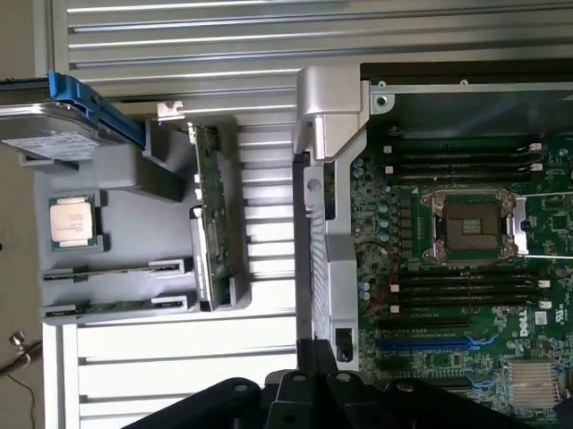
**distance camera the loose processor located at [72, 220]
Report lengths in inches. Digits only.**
14.0

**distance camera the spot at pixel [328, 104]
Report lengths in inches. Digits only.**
8.3

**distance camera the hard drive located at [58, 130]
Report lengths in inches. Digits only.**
10.4

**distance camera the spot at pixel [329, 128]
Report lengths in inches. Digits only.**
8.4

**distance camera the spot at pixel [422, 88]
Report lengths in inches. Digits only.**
8.3

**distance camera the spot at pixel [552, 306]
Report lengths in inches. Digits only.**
14.0

